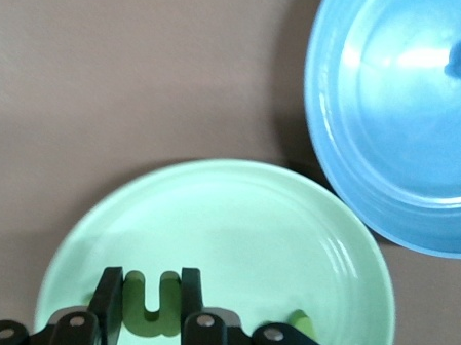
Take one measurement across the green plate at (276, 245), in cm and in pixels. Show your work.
Physical span ≈ 17.5 cm
Edges: (70, 233), (390, 284)
Apparent span = √((390 − 70)² + (284 − 233)²) = 324 px
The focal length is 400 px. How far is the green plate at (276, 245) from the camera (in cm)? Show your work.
Depth = focal length × physical span / apparent span = 400 × 17.5 / 324 = 21.6 cm
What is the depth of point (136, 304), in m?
0.146
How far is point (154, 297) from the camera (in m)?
0.234
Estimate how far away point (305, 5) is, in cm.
22.0
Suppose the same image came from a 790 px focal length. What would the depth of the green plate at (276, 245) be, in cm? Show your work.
Depth = focal length × physical span / apparent span = 790 × 17.5 / 324 = 42.7 cm
